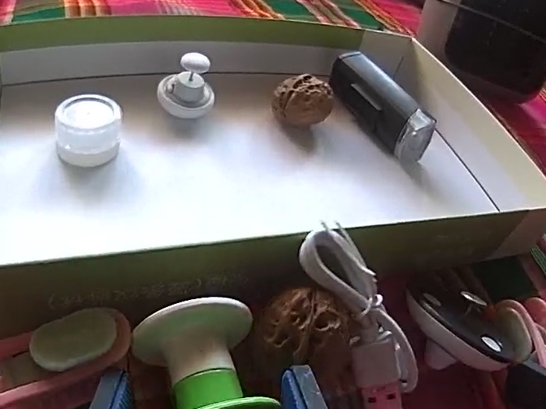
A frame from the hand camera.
1. If the robot visits the white cap at (86, 120) first and then the walnut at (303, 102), which way does it travel between them, left or right?
right
2. Panning a tight window horizontally from the walnut toward the white cap at (86, 120): is that a pan to the left or right?
left
